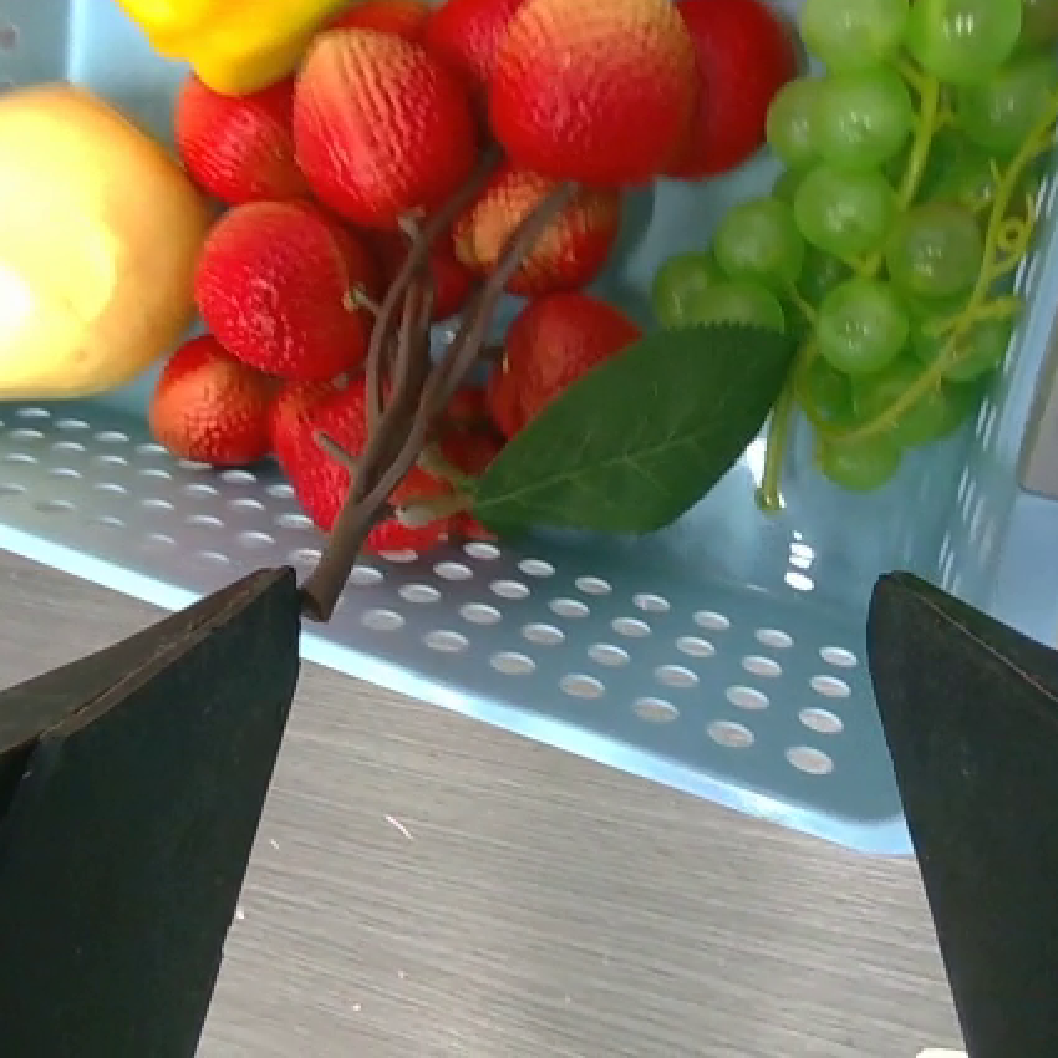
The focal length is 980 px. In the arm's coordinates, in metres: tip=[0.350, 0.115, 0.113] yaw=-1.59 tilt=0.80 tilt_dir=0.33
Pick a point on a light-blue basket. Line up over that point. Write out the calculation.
Light-blue basket: pixel (688, 658)
Going straight down, the gripper lands at: (654, 538)
Offset right in the image ≈ 0.005 m
Offset up in the image ≈ -0.028 m
Image right, in the arm's axes = (cos(yaw), sin(yaw)) = (cos(-1.59), sin(-1.59)) = (-0.019, -1.000)
Image up, in the arm's axes = (-sin(yaw), cos(yaw)) = (1.000, -0.019)
Move = offset right × image right + offset up × image up = 0.005 × (-0.019, -1.000) + (-0.028) × (1.000, -0.019) = (-0.028, -0.004) m
Target = tip + move = (0.350, 0.115) + (-0.028, -0.004) = (0.322, 0.111) m
Length of the move = √((-0.028)² + (-0.004)²) = 0.028 m
Lined up already (within 0.02 m)? 0.028 ≥ 0.02, so no
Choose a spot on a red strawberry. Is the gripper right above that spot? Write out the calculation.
Red strawberry: pixel (593, 75)
Going straight down, the gripper lands at: (654, 538)
Offset right in the image ≈ -0.010 m
Offset up in the image ≈ 0.084 m
Image right, in the arm's axes = (cos(yaw), sin(yaw)) = (cos(-1.59), sin(-1.59)) = (-0.019, -1.000)
Image up, in the arm's axes = (-sin(yaw), cos(yaw)) = (1.000, -0.019)
Move = offset right × image right + offset up × image up = -0.010 × (-0.019, -1.000) + 0.084 × (1.000, -0.019) = (0.084, 0.008) m
Target = tip + move = (0.350, 0.115) + (0.084, 0.008) = (0.434, 0.123) m
Length of the move = √(0.084² + 0.008²) = 0.084 m
Lined up (within 0.02 m)? 0.084 ≥ 0.02, so no
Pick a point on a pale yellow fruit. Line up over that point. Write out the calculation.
Pale yellow fruit: pixel (41, 230)
Going straight down, the gripper lands at: (654, 538)
Offset right in the image ≈ -0.141 m
Offset up in the image ≈ 0.062 m
Image right, in the arm's axes = (cos(yaw), sin(yaw)) = (cos(-1.59), sin(-1.59)) = (-0.019, -1.000)
Image up, in the arm's axes = (-sin(yaw), cos(yaw)) = (1.000, -0.019)
Move = offset right × image right + offset up × image up = -0.141 × (-0.019, -1.000) + 0.062 × (1.000, -0.019) = (0.065, 0.140) m
Target = tip + move = (0.350, 0.115) + (0.065, 0.140) = (0.415, 0.255) m
Length of the move = √(0.065² + 0.140²) = 0.154 m
Lined up already (within 0.02 m)? 0.154 ≥ 0.02, so no
